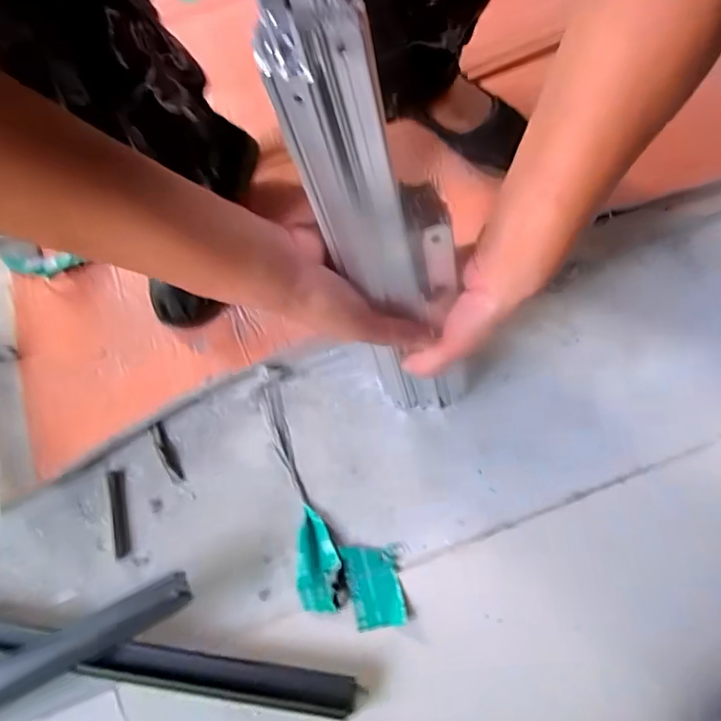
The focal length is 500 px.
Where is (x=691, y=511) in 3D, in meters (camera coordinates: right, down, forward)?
(0.276, 0.126, 0.405)

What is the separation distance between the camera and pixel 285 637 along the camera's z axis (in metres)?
0.42

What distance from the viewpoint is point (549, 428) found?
1.492ft

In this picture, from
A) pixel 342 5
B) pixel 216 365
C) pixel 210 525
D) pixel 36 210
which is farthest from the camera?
pixel 216 365

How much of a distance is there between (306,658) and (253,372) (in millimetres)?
253

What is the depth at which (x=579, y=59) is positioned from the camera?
23.8 centimetres

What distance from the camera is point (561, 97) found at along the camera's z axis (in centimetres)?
25.4

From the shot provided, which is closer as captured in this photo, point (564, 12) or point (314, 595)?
point (314, 595)

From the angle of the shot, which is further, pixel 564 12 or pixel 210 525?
pixel 564 12

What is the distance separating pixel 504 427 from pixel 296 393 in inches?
8.14

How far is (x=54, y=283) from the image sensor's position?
587mm

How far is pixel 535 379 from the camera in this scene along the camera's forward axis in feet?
1.57

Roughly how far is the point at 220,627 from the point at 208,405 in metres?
0.20

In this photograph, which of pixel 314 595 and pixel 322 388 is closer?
pixel 314 595

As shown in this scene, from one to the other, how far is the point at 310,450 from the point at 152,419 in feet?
0.53

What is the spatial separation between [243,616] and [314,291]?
284 mm

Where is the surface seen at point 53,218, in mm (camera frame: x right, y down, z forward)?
(-146, -68, 246)

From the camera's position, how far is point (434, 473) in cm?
46.0

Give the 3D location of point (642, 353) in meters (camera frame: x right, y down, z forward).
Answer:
(0.282, -0.007, 0.480)

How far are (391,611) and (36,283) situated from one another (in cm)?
51.4

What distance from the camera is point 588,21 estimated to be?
22.7cm

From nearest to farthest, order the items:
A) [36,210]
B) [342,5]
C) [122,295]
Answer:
[342,5] → [36,210] → [122,295]

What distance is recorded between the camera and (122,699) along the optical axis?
41.8 centimetres
